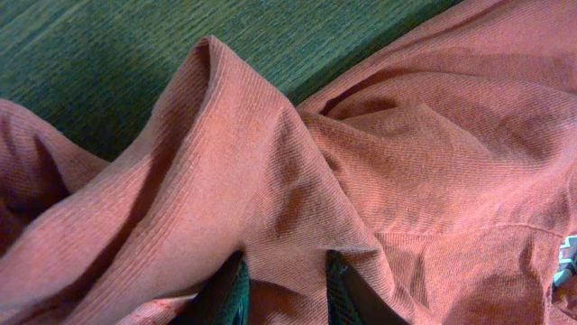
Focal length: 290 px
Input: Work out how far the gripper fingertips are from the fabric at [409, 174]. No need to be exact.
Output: 50 millimeters
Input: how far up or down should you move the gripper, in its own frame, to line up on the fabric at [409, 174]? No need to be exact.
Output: up: 27 millimeters
